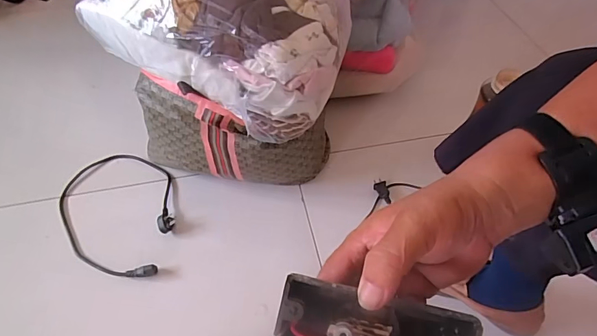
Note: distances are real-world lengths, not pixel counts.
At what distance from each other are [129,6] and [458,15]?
1108 mm

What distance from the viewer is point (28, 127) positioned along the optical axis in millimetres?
1060

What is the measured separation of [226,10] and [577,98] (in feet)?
1.492

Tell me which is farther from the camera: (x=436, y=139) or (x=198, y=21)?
(x=436, y=139)

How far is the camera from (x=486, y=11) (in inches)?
54.75

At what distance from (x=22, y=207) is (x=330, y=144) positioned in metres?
0.651

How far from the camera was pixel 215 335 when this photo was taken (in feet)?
2.204

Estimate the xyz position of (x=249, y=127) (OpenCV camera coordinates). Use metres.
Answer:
(-0.078, -0.066, 0.662)

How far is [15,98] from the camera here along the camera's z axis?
1.089 m

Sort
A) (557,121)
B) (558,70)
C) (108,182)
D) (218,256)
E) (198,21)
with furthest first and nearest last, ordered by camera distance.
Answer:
(108,182), (218,256), (198,21), (558,70), (557,121)

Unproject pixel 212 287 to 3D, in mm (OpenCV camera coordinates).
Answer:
(-151, 212, 726)

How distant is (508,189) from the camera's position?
275 mm

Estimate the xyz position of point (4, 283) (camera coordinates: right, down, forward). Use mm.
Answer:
(-547, 215, 773)

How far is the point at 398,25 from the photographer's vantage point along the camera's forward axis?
0.903 meters

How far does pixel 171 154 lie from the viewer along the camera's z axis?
2.592 feet

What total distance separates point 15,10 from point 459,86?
4.790ft

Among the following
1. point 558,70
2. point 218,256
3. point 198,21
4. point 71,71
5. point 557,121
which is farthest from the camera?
point 71,71

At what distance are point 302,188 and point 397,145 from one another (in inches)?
9.92

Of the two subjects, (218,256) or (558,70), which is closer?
(558,70)

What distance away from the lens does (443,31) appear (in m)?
1.353

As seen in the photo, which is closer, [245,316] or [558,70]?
[558,70]

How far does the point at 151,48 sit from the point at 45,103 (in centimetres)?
62.2

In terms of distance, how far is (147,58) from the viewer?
662 millimetres
